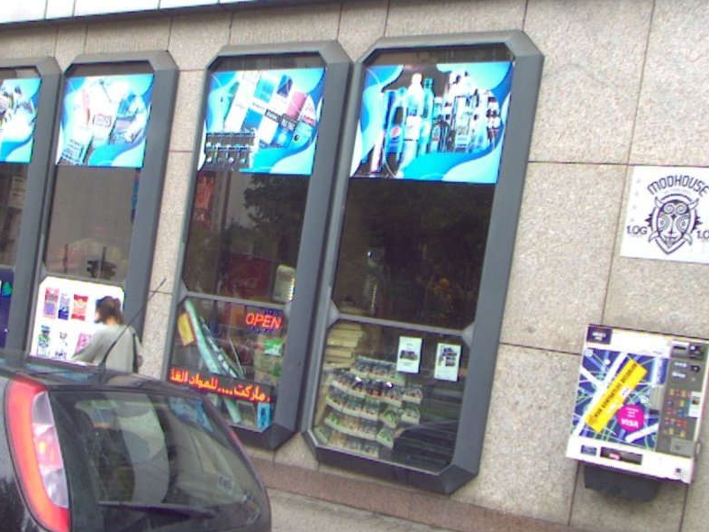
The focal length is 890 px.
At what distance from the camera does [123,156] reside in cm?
997

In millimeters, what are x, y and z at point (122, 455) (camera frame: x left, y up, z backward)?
(943, -737, -3494)

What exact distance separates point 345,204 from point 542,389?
96.9 inches

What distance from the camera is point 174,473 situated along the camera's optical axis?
3704 mm

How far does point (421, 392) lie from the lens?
26.1 feet

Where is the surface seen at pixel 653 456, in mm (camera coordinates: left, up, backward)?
(-2221, -1379, -6785)

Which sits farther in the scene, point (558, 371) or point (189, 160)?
point (189, 160)

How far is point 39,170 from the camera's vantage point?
10636 mm

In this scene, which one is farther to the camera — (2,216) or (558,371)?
(2,216)

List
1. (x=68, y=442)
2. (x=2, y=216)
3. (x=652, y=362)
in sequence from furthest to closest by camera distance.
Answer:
(x=2, y=216) > (x=652, y=362) > (x=68, y=442)

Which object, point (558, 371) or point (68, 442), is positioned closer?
point (68, 442)

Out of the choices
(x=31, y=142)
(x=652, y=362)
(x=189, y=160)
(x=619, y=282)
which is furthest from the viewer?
(x=31, y=142)

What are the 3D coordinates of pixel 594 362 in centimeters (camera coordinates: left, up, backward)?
(-186, -73, -711)

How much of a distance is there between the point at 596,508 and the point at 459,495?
114 centimetres

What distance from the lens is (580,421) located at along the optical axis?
7.09m

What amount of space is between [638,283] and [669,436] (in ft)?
3.97

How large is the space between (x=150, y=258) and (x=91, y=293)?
918 millimetres

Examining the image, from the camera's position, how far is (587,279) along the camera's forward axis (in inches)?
295

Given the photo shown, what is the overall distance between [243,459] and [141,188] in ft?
27.8

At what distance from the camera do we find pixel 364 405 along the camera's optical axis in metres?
8.22

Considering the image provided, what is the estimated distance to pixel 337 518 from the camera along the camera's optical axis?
7.71 metres

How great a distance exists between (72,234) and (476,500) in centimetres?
597

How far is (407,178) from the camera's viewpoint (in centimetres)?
826
